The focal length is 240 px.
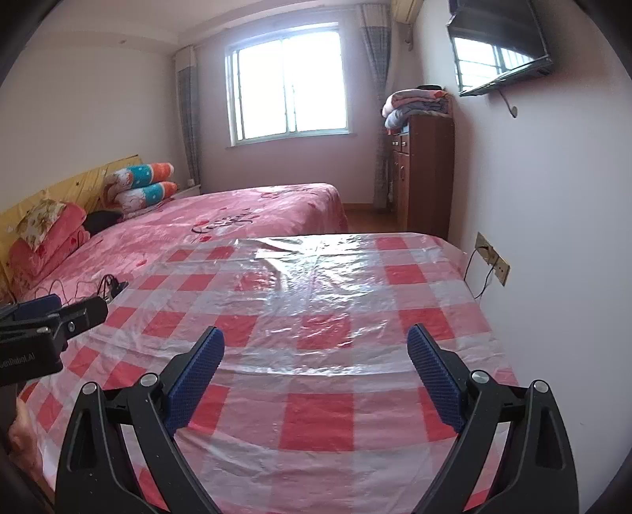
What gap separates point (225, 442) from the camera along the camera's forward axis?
5.70 inches

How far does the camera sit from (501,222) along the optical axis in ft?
2.559

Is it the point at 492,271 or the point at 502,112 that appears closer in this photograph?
the point at 502,112

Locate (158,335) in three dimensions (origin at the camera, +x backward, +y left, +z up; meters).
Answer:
(-0.261, 0.211, -0.097)

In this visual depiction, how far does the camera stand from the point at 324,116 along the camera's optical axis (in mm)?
2335

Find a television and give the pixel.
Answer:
[502, 44]

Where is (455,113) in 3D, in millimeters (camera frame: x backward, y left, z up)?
(-1102, -833, 899)

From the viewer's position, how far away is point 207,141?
2.563 metres

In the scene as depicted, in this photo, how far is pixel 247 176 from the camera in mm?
2686

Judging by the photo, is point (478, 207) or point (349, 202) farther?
point (349, 202)

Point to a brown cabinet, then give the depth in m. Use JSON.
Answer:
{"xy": [423, 174], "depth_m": 1.361}

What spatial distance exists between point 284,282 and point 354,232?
1743 mm

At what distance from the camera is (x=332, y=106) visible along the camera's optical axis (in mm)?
2252

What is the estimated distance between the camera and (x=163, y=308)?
1.033 ft

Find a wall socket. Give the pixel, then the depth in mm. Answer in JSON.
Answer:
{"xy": [492, 257], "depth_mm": 869}

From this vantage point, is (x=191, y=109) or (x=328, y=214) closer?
(x=328, y=214)

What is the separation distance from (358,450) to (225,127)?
3129mm

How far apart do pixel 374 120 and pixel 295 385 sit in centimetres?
259.4

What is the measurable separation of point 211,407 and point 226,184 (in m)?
3.006

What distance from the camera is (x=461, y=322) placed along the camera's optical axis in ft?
0.793
